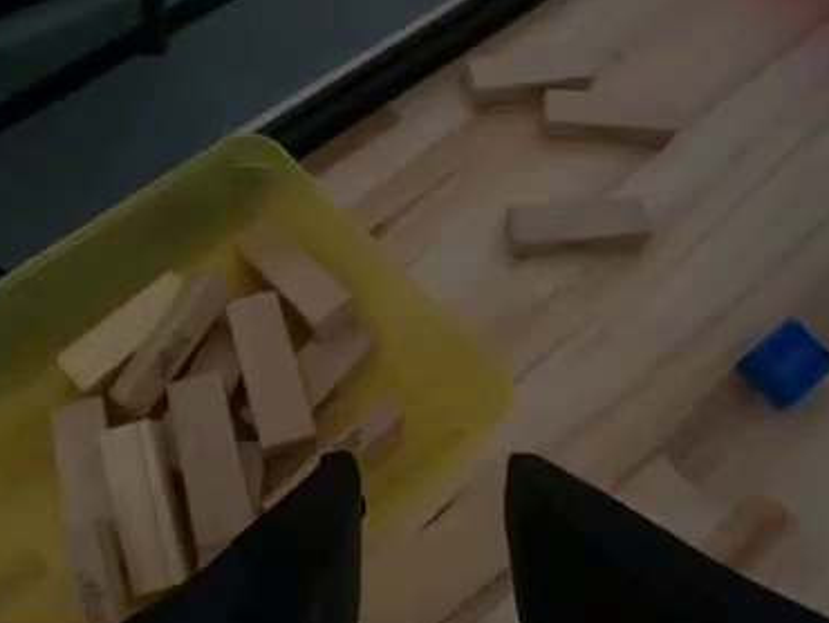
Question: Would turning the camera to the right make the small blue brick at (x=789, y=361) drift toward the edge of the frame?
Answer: No

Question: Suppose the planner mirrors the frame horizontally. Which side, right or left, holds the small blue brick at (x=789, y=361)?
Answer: Left

